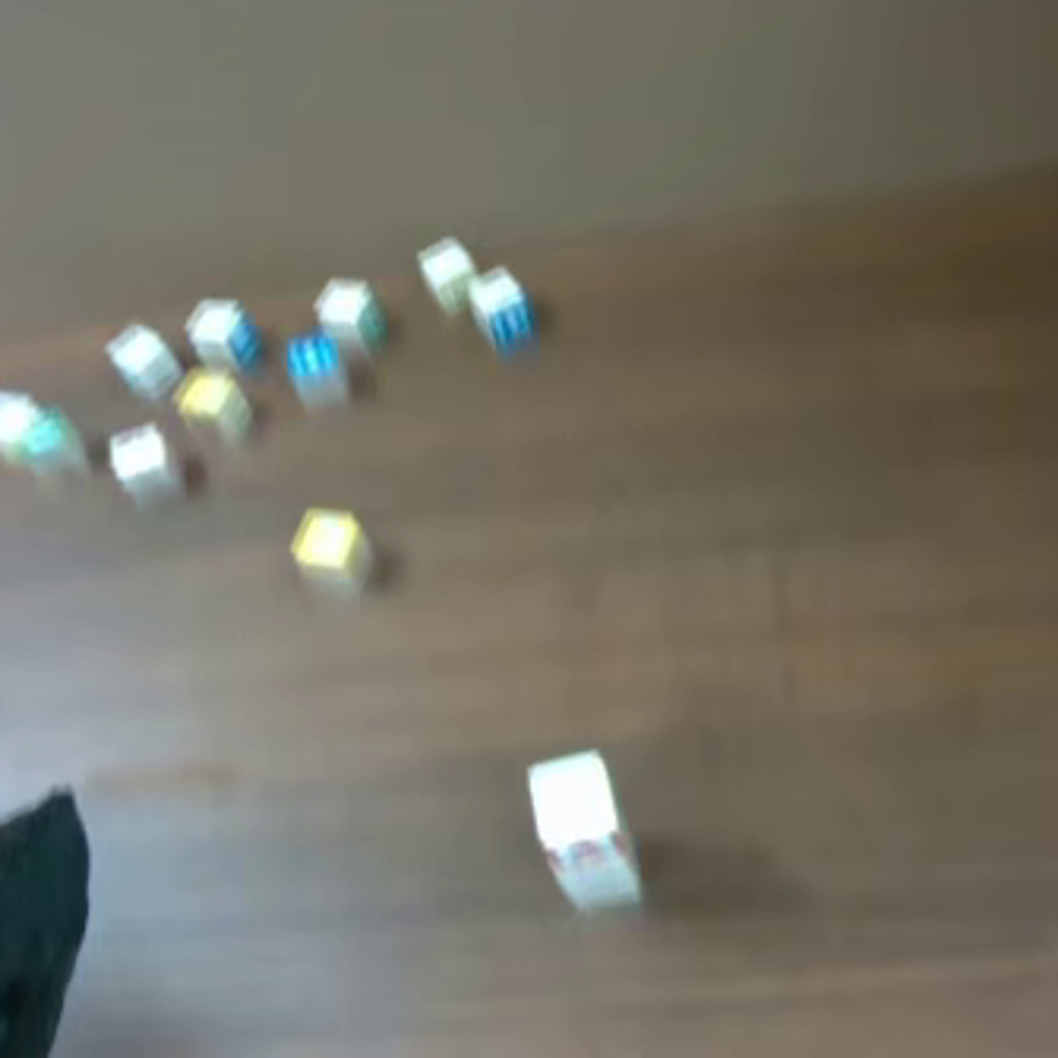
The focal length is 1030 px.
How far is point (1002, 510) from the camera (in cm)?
55.4
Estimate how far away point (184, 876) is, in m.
0.50
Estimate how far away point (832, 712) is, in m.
0.50
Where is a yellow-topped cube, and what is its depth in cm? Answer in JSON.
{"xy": [333, 554], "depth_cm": 56.8}
